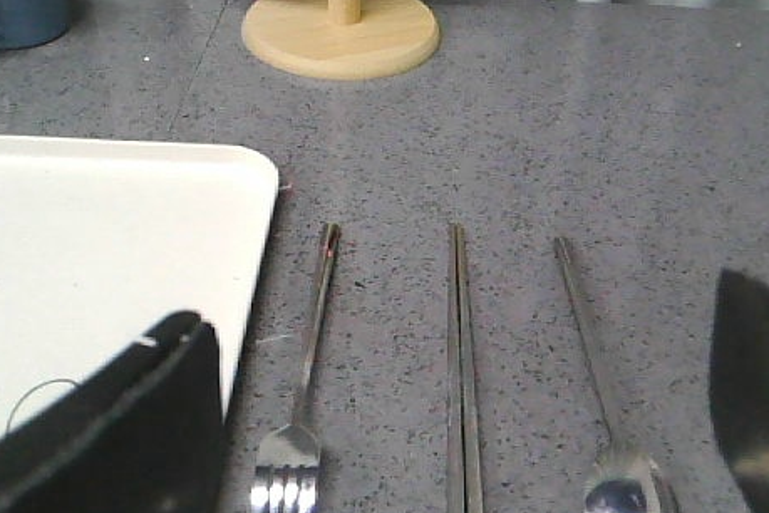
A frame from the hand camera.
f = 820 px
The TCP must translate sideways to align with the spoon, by 63 millimetres right.
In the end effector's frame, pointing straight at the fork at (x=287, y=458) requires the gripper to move down.
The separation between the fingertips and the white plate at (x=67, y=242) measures 364 millimetres.
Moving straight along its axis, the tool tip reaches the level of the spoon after 152 millimetres.
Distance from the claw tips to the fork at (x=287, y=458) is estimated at 236 millimetres.
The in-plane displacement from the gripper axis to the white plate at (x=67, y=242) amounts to 201 millimetres left and 126 millimetres down.
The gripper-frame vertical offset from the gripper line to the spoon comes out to 171 millimetres down.
